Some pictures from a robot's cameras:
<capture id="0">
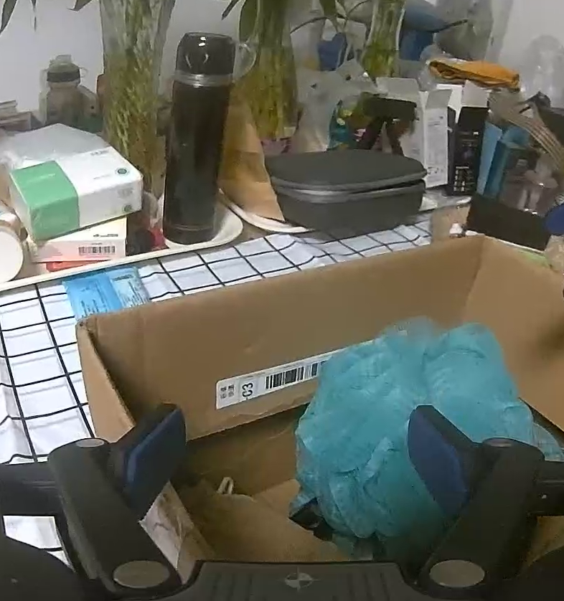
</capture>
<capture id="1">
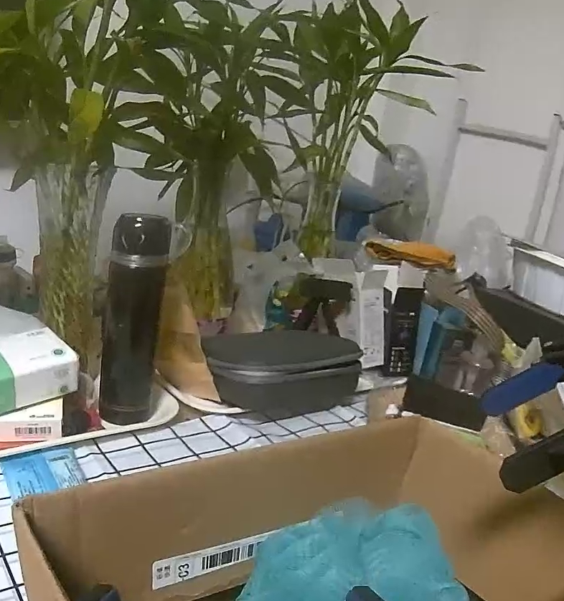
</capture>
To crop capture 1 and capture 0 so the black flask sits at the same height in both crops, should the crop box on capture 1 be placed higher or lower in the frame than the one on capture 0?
Lower
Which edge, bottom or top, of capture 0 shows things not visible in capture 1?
Bottom
